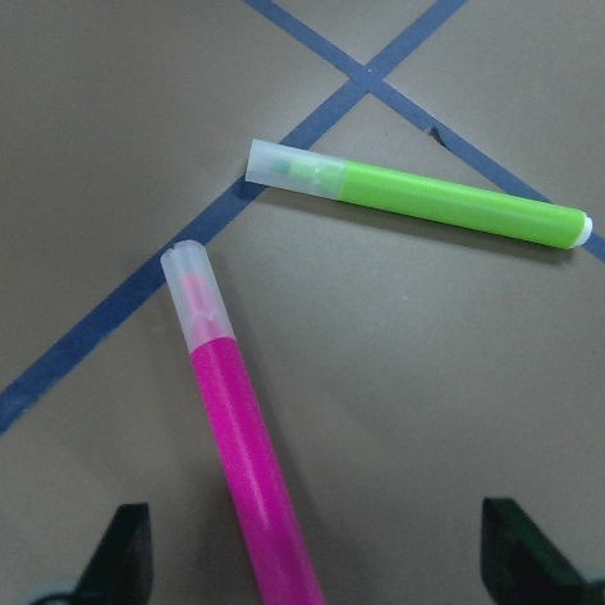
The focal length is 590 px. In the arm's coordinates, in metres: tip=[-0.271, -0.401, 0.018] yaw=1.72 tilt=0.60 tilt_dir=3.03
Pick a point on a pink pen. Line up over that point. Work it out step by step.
Pink pen: at (247, 475)
Spot straight below the gripper: (304, 525)
Error right in the picture ≈ -0.016 m
Error up in the picture ≈ 0.014 m
Picture right, in the arm's axes = (cos(yaw), sin(yaw)) = (cos(1.72), sin(1.72)) = (-0.149, 0.989)
Picture up, in the arm's axes = (-sin(yaw), cos(yaw)) = (-0.989, -0.149)
Move = error right · picture right + error up · picture up = -0.016 · (-0.149, 0.989) + 0.014 · (-0.989, -0.149) = (-0.011, -0.018) m
Target = tip + move = (-0.271, -0.401) + (-0.011, -0.018) = (-0.282, -0.419) m
Length of the move = √((-0.011)² + (-0.018)²) = 0.021 m
Already lined up (within 0.02 m)? 0.021 ≥ 0.02, so no
